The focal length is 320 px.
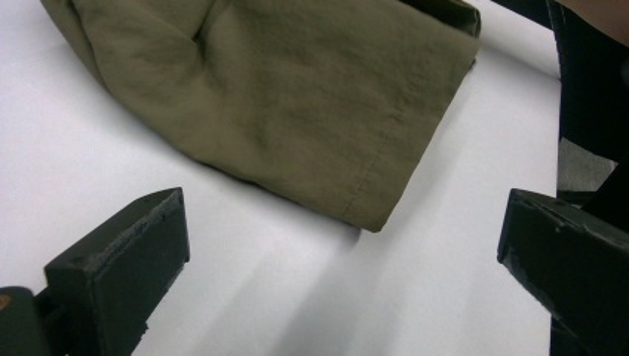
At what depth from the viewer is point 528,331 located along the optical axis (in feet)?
0.50

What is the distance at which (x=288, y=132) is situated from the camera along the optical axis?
0.547 feet

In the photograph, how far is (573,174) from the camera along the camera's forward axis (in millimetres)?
1318

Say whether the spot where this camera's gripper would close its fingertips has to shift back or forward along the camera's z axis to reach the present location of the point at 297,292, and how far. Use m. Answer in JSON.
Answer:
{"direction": "forward", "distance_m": 0.024}

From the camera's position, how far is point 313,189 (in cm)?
15.8

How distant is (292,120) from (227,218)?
0.06m

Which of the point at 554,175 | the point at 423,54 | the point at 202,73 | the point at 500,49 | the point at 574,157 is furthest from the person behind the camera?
the point at 574,157

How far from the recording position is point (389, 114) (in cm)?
16.1

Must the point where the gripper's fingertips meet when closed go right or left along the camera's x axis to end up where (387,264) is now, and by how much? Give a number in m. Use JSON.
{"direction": "right", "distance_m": 0.026}

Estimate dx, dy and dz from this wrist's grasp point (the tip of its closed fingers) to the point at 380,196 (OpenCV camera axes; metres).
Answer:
(0.022, 0.003, 0.043)

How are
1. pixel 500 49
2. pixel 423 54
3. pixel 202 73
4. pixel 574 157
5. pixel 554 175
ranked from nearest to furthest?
pixel 423 54, pixel 202 73, pixel 554 175, pixel 500 49, pixel 574 157

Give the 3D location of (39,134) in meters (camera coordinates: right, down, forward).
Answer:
(-0.128, -0.020, 0.149)

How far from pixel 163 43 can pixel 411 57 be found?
12.9 centimetres

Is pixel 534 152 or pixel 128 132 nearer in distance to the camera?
pixel 128 132

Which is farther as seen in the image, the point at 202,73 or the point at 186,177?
the point at 202,73

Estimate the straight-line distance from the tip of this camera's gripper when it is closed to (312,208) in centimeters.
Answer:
5.1

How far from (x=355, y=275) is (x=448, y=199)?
0.08m

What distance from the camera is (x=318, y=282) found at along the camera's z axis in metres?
0.14

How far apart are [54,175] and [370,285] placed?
0.15 metres

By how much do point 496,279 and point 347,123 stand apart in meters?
0.11

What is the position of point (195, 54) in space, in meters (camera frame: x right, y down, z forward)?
(-0.067, -0.070, 0.182)

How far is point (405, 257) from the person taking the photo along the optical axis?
0.16 m

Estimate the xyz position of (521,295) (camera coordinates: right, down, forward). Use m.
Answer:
(0.107, 0.061, 0.164)

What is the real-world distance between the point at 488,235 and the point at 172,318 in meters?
0.17

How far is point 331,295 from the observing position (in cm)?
13.9

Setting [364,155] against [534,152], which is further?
[534,152]

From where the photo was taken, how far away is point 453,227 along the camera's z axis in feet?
0.59
